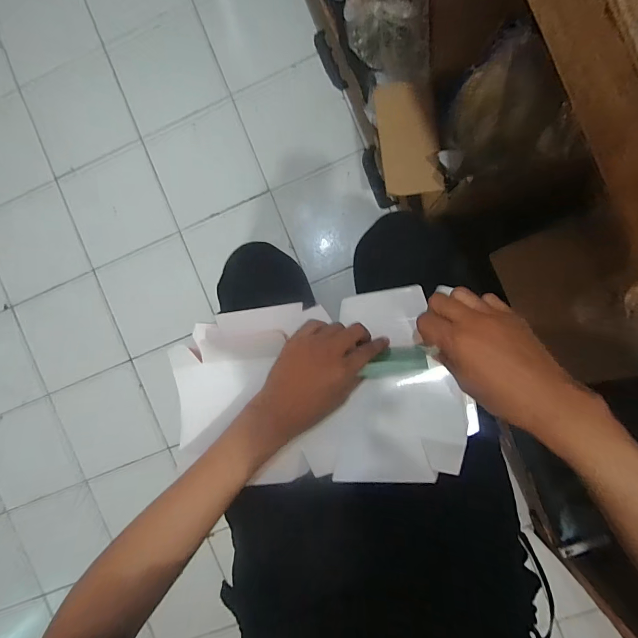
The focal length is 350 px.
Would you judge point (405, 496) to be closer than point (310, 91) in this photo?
Yes

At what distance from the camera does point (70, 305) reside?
1196 millimetres

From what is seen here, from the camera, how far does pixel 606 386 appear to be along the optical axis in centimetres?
59.1

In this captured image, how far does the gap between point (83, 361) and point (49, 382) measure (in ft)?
0.376

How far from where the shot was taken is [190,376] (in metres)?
0.408

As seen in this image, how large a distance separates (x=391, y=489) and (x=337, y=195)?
2.673 feet

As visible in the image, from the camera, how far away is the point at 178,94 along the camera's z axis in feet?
3.486

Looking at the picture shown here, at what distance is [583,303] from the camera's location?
0.614 metres

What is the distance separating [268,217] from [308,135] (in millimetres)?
264

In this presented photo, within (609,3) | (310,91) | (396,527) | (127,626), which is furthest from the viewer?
(310,91)

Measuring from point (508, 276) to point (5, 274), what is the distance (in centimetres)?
149.8

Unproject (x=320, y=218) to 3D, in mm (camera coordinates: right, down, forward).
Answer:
(4, -298, 1040)

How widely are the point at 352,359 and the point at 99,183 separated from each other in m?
1.096

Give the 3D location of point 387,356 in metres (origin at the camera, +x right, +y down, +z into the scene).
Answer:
(0.079, 0.043, 0.403)

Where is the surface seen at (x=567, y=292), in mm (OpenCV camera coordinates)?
(452, -48, 638)

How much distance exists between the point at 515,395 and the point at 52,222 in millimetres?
1471

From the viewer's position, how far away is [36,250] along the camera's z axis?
1201 millimetres

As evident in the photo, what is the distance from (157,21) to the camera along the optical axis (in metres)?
1.066

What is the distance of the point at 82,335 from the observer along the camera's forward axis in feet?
4.020

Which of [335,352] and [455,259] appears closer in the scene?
[335,352]

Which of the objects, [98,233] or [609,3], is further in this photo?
[98,233]

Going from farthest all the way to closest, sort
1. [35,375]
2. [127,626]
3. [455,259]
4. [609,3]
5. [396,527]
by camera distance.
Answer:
[35,375] > [455,259] > [396,527] > [127,626] > [609,3]

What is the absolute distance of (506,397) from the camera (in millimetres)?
285
